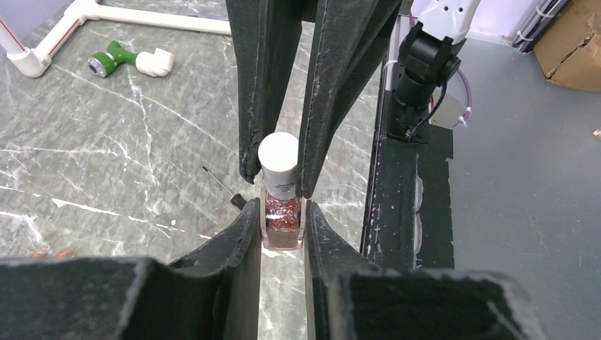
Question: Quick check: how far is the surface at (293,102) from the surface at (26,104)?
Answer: 17.8 inches

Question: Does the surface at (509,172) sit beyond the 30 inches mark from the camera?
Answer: No

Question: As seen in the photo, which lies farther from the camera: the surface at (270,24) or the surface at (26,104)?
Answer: The surface at (26,104)

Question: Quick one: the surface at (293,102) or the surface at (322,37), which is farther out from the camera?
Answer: The surface at (293,102)

